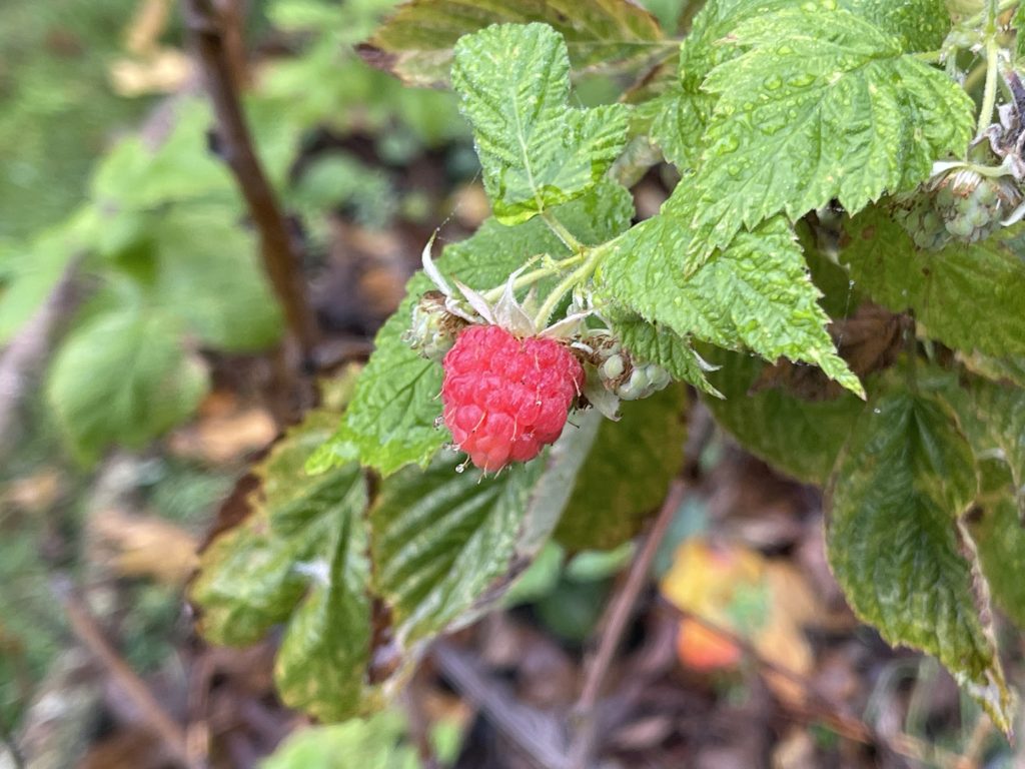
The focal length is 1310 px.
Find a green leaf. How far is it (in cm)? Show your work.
Position in the image: (915, 541)
Opposite edges: (876, 402), (1005, 731)
Size in the image = √((1005 − 876)² + (731 − 402)²) = 353 px
Real size ≈ 5.0 cm
Depth = focal length × real size ÷ size in the image = 1310 × 5.0 ÷ 353 = 18.6 cm
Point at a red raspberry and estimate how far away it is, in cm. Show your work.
Position in the image: (506, 394)
Opposite edges: (460, 450), (554, 339)
Size in the image = √((554 − 460)² + (450 − 339)²) = 145 px
Real size ≈ 1.7 cm
Depth = focal length × real size ÷ size in the image = 1310 × 1.7 ÷ 145 = 15.4 cm
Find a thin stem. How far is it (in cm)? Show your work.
Position in the image: (535, 275)
Opposite edges: (483, 297), (584, 255)
Size in the image = √((584 − 483)² + (297 − 255)²) = 109 px
Real size ≈ 1.3 cm
Depth = focal length × real size ÷ size in the image = 1310 × 1.3 ÷ 109 = 15.6 cm
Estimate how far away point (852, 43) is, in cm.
15.4
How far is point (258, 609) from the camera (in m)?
0.230
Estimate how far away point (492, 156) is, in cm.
16.6
